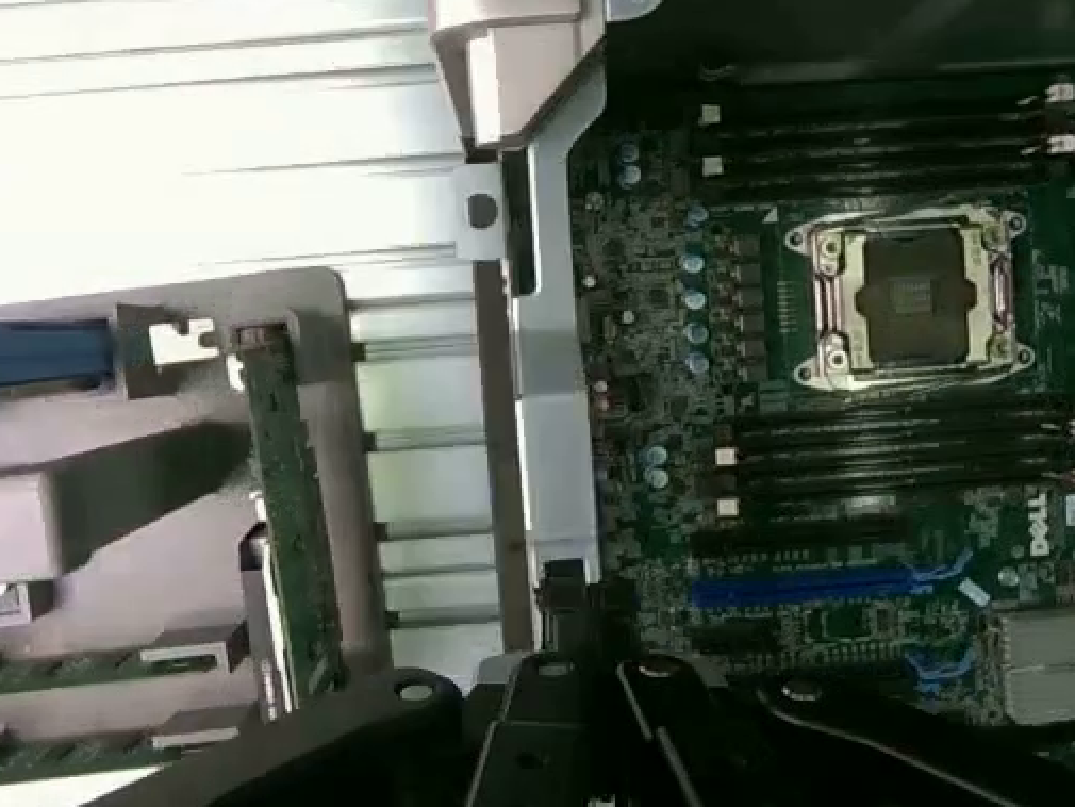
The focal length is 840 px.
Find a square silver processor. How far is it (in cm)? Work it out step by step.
Position in the image: (914, 311)
Edge pixels: (813, 304), (1011, 291)
Size in pixels = sqrt((1011 - 813)**2 + (304 - 291)**2) = 198 px
True size ~ 8.4 cm
Distance from the camera = focal length * true size / size in pixels = 840 * 8.4 / 198 = 35.6 cm
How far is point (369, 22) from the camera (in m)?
0.360
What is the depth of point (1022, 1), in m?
0.264
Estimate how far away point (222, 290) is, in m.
0.361
